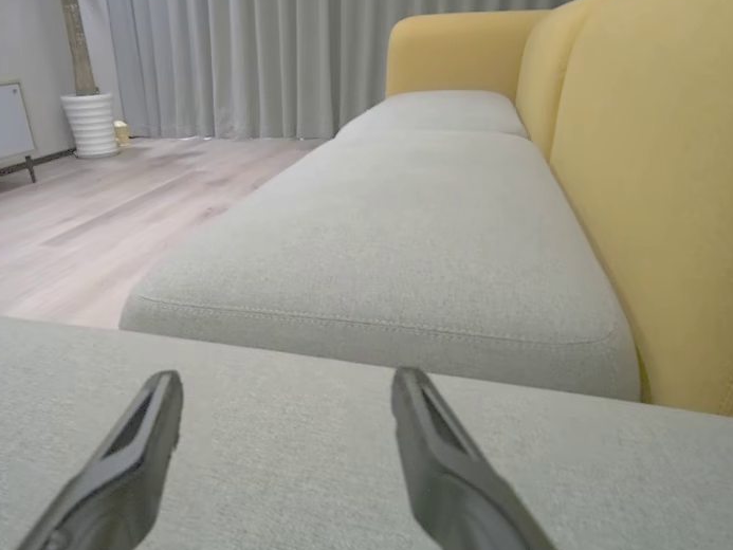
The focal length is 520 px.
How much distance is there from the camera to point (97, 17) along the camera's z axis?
349.6cm

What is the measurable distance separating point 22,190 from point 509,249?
8.735 feet

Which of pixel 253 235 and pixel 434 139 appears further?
pixel 434 139

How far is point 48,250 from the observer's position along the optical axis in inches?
65.62

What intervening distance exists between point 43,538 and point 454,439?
0.216ft

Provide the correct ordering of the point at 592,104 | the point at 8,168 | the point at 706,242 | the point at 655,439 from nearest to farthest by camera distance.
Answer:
1. the point at 655,439
2. the point at 706,242
3. the point at 592,104
4. the point at 8,168

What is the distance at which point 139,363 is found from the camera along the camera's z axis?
14.38 inches

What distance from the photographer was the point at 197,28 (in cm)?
364.5

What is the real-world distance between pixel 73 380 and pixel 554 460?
0.306 meters

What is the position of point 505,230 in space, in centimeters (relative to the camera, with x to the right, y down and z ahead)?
(16.9, -5.3, 69.8)

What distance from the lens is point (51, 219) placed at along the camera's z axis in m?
2.005

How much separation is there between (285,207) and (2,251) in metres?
1.452

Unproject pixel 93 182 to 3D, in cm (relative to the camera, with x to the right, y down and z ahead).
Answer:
(-143.0, -49.8, 263.1)

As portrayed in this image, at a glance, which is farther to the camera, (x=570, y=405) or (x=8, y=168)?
(x=8, y=168)

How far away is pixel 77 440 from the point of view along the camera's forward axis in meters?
0.266

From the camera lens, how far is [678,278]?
52.9 cm

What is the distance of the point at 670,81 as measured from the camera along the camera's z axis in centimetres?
64.9

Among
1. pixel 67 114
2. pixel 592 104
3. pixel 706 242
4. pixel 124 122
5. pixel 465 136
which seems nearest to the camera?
pixel 706 242

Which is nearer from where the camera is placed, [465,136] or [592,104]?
[592,104]

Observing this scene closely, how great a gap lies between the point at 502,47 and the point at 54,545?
109.60 inches

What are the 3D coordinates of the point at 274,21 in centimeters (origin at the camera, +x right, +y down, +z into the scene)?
(-61.4, -165.0, 357.5)

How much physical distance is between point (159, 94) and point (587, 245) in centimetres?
383.4

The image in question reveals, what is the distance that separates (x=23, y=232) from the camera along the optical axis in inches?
72.59
